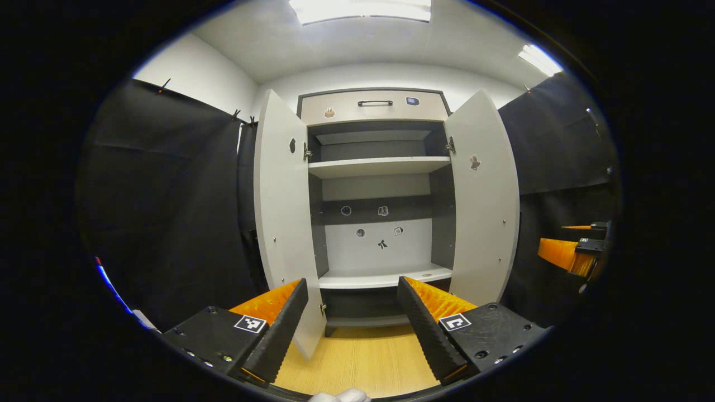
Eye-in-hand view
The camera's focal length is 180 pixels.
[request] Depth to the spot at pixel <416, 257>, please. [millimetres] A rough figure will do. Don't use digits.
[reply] seven hundred ten millimetres
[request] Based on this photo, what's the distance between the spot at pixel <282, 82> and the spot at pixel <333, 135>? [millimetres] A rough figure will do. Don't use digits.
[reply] one thousand five hundred thirty-nine millimetres
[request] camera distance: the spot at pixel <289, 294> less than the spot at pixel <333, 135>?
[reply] yes
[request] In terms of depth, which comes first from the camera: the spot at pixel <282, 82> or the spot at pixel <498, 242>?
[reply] the spot at pixel <498, 242>
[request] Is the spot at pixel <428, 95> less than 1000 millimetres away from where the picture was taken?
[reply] yes
